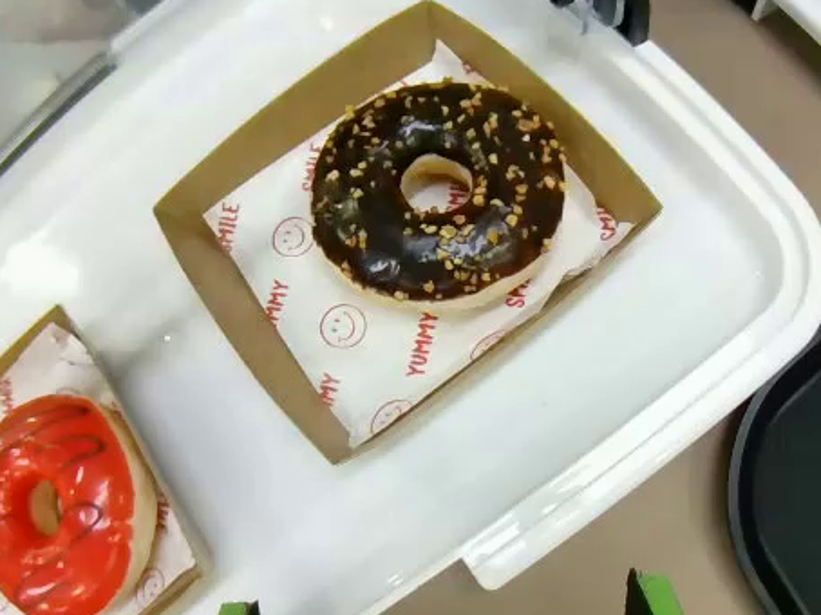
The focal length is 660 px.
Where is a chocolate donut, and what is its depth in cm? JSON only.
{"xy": [474, 132], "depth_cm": 21.4}
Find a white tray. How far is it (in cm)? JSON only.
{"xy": [707, 304], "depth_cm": 21.7}
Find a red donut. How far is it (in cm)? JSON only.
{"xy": [66, 503], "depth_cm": 22.0}
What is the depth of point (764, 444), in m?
0.214
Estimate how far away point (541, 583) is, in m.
0.224
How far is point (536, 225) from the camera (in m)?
0.206
